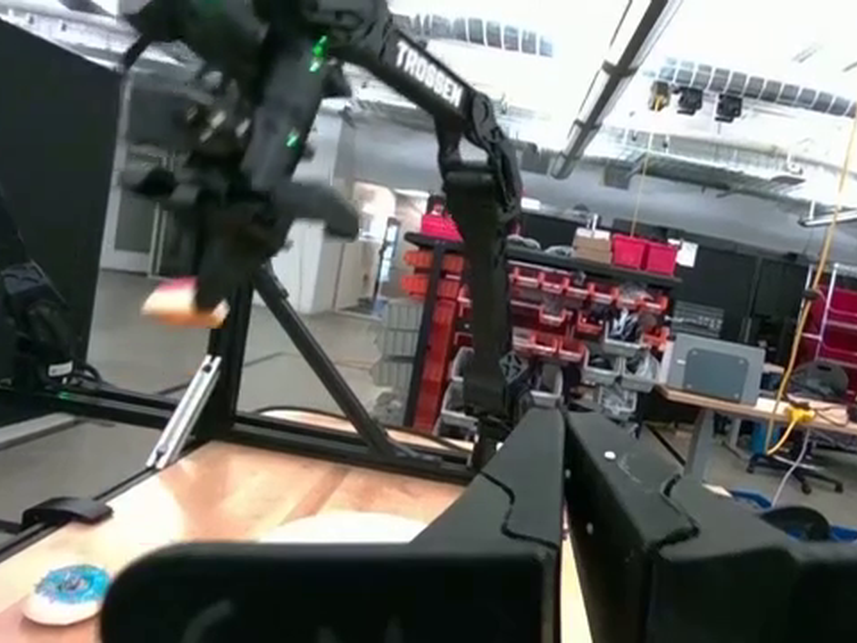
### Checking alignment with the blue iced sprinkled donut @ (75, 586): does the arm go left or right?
Left

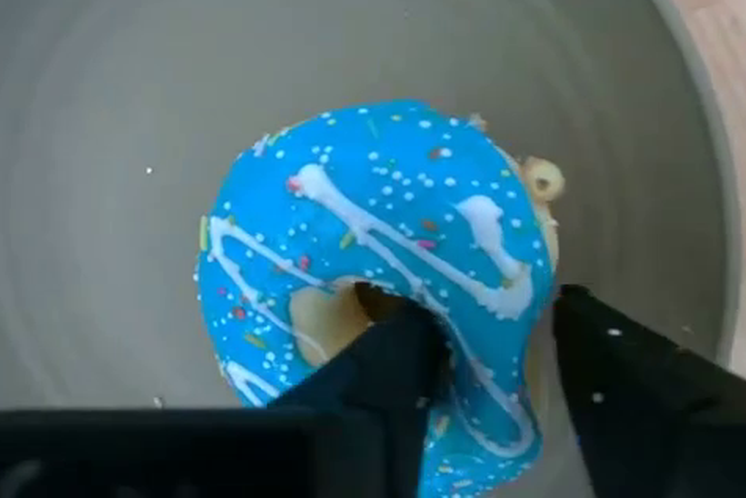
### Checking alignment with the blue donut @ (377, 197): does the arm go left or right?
Left

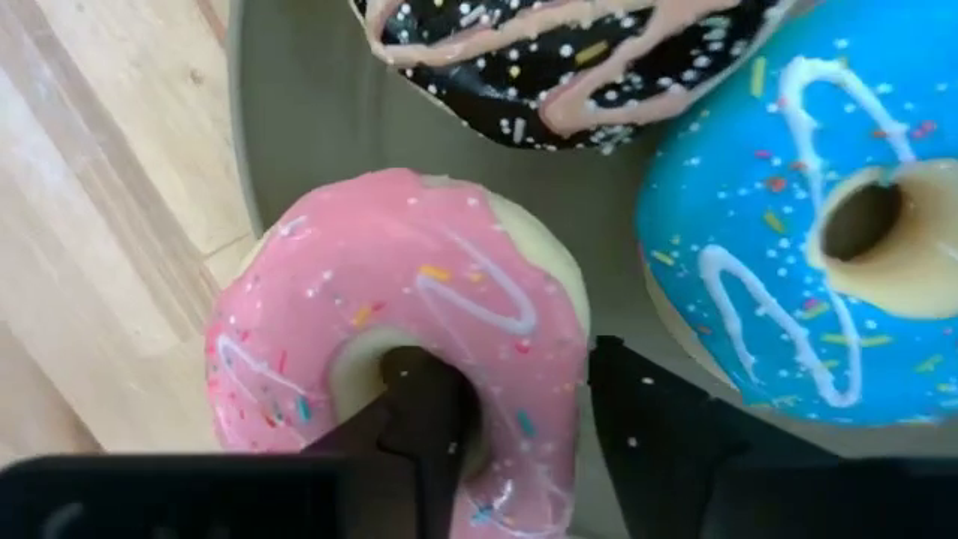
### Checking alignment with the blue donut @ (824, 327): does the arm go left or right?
Right

